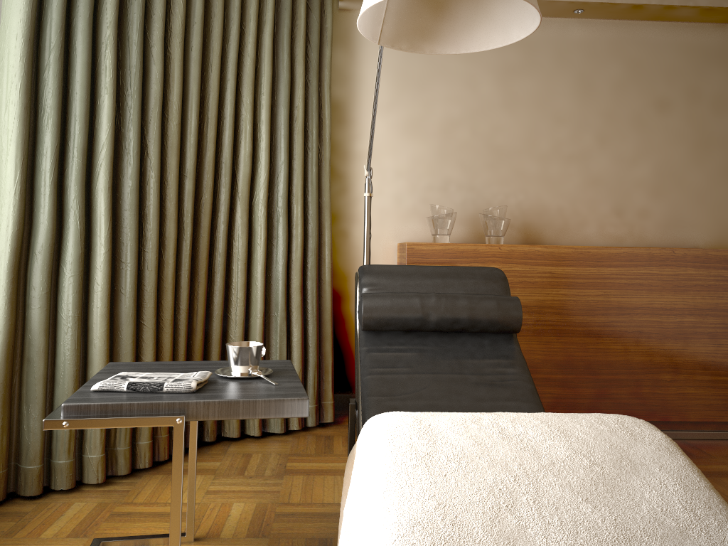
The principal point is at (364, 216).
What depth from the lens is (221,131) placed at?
2.75m

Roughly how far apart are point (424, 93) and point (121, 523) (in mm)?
2449

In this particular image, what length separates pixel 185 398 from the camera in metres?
1.37

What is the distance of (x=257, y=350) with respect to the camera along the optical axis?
162cm

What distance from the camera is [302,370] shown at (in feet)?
9.64

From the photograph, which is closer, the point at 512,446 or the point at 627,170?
the point at 512,446

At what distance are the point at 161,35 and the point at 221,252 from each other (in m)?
0.93

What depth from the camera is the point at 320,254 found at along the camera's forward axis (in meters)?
3.11

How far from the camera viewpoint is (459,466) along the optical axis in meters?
1.10

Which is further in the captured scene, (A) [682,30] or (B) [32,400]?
(A) [682,30]

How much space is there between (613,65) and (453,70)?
2.93 ft

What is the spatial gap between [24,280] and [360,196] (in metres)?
1.71

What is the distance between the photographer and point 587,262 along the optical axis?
296 cm

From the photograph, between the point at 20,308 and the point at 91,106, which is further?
the point at 91,106

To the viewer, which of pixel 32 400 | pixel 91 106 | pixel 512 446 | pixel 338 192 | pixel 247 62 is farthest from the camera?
pixel 338 192

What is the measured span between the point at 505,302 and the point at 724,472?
48.3 inches

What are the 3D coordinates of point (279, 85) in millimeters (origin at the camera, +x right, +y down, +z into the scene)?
(-401, -618, 2967)

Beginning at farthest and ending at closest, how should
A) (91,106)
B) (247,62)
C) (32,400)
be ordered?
1. (247,62)
2. (91,106)
3. (32,400)

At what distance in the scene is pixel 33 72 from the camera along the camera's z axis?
2.19 meters

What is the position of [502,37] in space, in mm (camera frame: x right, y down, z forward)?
(376, -485, 1699)

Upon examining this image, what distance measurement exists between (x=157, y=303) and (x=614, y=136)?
2530 mm

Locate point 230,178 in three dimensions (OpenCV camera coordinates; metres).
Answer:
(-0.59, -0.17, 2.76)

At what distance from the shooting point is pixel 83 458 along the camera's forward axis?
220 centimetres
